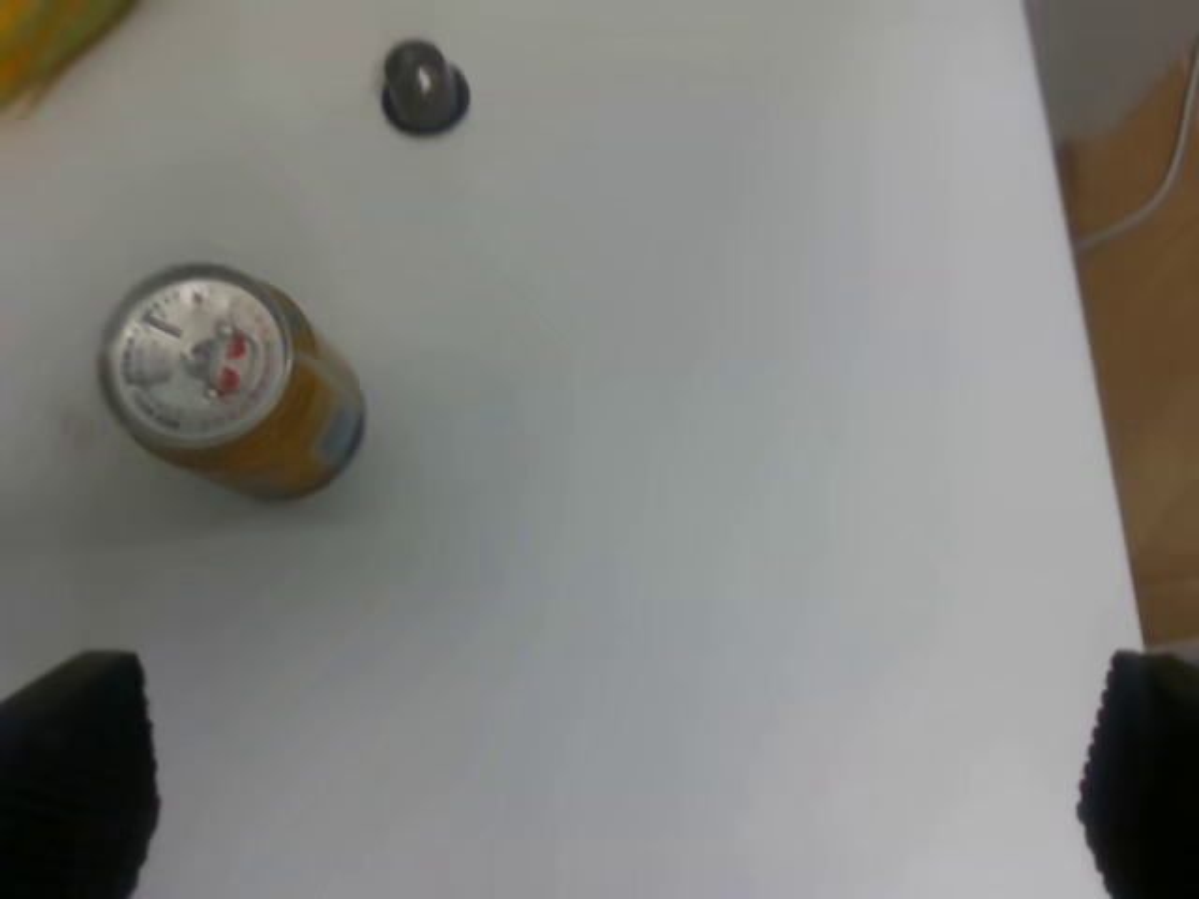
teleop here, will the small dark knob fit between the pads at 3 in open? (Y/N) Y
